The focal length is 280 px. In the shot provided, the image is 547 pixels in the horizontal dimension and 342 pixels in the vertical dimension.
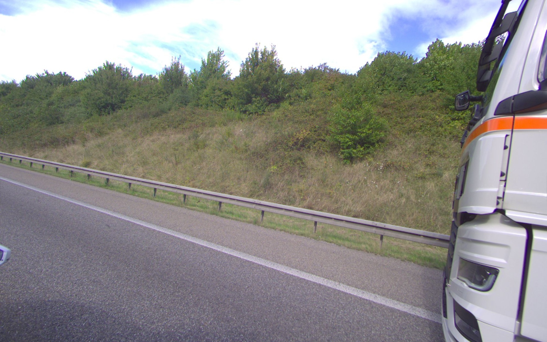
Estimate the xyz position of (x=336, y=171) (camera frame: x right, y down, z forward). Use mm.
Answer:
(3308, -359, 14981)

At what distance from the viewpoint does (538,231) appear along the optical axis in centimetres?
178

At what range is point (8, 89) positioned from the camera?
66.6m

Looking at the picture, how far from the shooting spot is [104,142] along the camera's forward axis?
85.8ft

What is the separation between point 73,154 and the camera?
2531 cm

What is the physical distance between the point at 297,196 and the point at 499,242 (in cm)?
1106

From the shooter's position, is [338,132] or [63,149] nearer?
[338,132]

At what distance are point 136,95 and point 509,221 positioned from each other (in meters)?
42.2

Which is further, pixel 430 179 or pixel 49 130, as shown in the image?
pixel 49 130

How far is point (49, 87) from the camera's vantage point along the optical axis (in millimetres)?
51539

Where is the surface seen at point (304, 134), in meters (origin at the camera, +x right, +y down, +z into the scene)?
(1.89, -2.65, 17.64)

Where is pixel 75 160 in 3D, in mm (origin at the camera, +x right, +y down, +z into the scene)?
(-16990, -1477, 23960)

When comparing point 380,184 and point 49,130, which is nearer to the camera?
point 380,184

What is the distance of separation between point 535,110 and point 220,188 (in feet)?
46.3

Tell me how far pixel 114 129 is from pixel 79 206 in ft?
86.4

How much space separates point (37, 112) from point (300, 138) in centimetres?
4230

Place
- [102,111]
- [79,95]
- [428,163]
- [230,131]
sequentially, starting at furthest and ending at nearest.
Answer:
1. [79,95]
2. [102,111]
3. [230,131]
4. [428,163]

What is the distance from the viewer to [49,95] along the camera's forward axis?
1927 inches

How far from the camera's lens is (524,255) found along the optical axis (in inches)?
70.1

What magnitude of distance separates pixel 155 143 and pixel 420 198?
20.9 m

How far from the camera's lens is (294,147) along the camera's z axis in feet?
58.5

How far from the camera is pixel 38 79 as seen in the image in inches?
2363

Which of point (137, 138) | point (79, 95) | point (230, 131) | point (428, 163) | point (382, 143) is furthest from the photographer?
point (79, 95)
